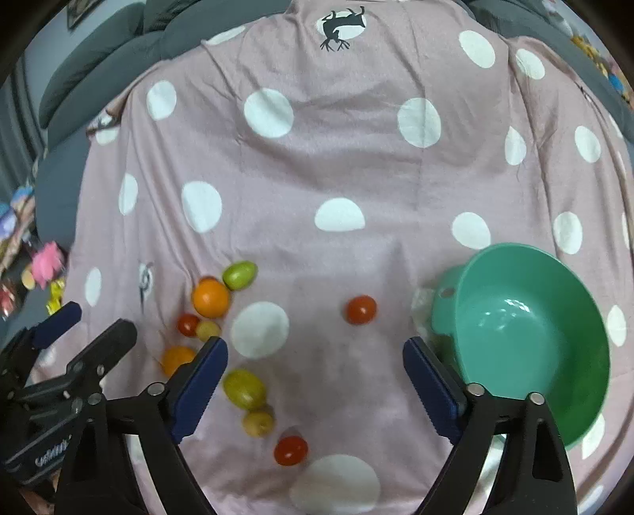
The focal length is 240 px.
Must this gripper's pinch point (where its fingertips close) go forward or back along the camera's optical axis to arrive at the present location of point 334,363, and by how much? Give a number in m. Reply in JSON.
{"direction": "forward", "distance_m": 0.094}

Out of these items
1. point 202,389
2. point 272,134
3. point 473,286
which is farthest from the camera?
point 272,134

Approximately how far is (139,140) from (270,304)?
33.3 cm

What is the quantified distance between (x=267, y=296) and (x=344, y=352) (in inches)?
4.61

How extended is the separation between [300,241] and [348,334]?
12.8 cm

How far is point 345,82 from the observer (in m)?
0.23

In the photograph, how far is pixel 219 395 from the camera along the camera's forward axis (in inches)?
8.39

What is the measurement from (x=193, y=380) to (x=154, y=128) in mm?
383

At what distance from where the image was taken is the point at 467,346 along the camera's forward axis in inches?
8.51

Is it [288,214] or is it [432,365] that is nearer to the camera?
[432,365]

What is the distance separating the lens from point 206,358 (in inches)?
3.51

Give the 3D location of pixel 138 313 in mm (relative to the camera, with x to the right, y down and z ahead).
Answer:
(-257, 61, 281)

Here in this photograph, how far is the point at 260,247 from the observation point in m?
0.31

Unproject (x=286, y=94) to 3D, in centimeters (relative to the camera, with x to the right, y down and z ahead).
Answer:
(-3.7, -22.2, 24.8)

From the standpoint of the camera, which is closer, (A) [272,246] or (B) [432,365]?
(B) [432,365]

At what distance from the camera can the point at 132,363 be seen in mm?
239

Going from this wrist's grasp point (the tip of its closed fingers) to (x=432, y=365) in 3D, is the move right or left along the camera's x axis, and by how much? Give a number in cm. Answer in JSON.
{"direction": "right", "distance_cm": 4.4}

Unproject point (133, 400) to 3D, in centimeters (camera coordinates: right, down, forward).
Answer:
(-6.2, 4.4, 5.7)

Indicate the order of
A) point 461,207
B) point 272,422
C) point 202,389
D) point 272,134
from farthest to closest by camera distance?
point 461,207 → point 272,134 → point 272,422 → point 202,389

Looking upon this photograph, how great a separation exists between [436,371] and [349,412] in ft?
0.46

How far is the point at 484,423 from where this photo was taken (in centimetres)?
4.9

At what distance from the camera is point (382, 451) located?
6.04 inches

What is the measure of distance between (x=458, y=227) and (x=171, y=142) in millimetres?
448

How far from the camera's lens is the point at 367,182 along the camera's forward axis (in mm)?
320

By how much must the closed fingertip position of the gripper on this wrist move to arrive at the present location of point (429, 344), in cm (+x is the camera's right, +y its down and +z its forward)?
(9.7, 2.7, 5.9)

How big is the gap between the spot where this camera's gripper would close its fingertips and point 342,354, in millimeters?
112

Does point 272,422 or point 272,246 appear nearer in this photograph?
point 272,422
